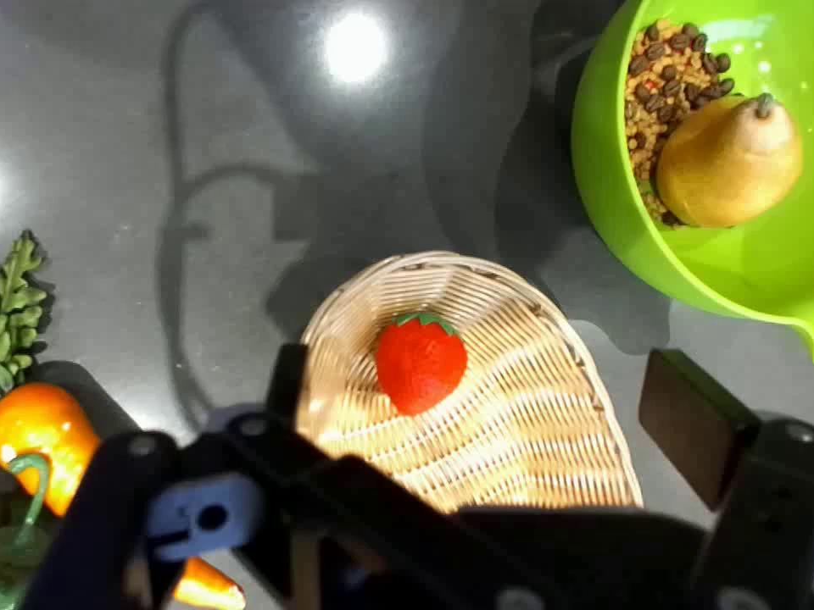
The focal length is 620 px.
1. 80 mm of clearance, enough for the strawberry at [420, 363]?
Yes
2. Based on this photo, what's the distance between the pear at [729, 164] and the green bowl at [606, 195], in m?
Roughly 0.069 m in a straight line.
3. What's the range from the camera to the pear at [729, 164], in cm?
I'd estimate 30.0 cm.
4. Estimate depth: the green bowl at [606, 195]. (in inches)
It's roughly 11.2 in from the lens.
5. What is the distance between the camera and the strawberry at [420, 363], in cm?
Roughly 29.3 cm from the viewpoint.
